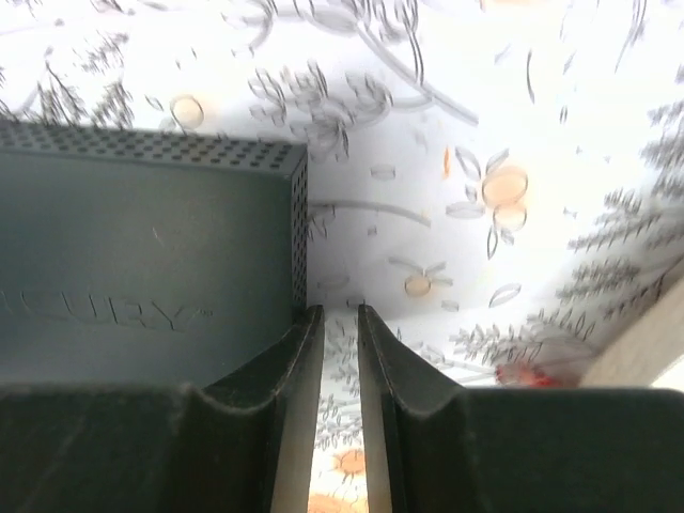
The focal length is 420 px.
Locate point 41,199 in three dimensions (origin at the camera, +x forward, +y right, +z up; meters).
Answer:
(0.117, -0.085, 0.017)

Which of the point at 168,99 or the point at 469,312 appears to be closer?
the point at 168,99

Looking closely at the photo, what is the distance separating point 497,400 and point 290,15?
0.103 m

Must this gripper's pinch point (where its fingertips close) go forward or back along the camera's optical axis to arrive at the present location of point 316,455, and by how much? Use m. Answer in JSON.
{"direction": "forward", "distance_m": 0.050}

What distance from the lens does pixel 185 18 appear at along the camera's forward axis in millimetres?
105

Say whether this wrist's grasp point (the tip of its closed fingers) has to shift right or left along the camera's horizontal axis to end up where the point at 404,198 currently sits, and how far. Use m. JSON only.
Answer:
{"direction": "right", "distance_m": 0.020}

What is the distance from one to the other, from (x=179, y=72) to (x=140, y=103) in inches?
0.60

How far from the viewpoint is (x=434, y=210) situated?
12.6 centimetres

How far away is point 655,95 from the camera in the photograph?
104 millimetres

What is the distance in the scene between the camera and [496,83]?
107 millimetres

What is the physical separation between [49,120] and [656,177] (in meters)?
0.175

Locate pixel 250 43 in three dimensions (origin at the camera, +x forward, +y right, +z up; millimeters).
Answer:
(107, -24, 56)

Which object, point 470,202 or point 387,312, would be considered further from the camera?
point 387,312

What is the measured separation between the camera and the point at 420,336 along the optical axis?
6.02 inches

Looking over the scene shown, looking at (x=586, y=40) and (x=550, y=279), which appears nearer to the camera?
(x=586, y=40)

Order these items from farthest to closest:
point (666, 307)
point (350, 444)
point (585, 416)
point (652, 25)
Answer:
point (350, 444) → point (666, 307) → point (652, 25) → point (585, 416)

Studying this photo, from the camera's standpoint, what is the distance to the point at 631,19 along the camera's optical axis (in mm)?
97

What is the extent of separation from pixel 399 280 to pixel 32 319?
0.409 ft

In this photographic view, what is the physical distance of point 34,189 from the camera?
116mm

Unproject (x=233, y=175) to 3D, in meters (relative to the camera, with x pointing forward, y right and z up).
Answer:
(0.109, -0.028, 0.022)

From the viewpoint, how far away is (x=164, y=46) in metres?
0.109

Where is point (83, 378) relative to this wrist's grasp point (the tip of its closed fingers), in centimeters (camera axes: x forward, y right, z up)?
(0.5, -9.4, -2.4)

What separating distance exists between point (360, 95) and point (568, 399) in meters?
0.096

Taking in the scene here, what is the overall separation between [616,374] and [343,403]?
0.100 m

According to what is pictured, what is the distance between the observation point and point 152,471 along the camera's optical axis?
0.098 feet

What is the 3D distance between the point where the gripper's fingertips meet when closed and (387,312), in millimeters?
17

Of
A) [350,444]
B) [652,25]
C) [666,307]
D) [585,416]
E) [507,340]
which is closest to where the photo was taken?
[585,416]
